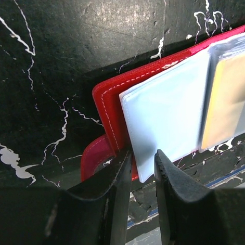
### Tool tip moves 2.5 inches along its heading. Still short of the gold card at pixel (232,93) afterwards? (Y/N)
N

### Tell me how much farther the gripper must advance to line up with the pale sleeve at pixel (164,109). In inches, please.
0.3 inches

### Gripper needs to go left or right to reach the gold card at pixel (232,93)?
Right

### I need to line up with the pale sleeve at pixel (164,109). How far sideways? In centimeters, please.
Right: 1.4 centimeters

